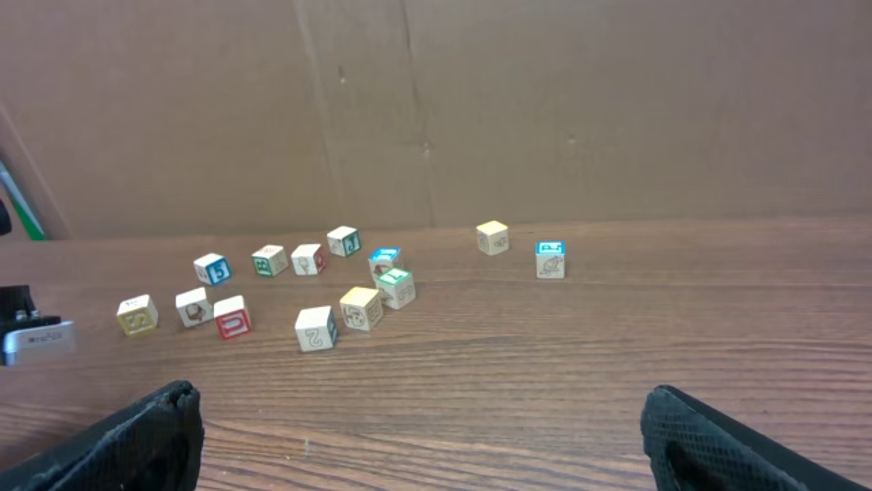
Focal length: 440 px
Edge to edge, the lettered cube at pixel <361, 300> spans 41 millimetres.
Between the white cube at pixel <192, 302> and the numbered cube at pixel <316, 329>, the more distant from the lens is the white cube.
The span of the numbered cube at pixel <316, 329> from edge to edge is 36 millimetres.
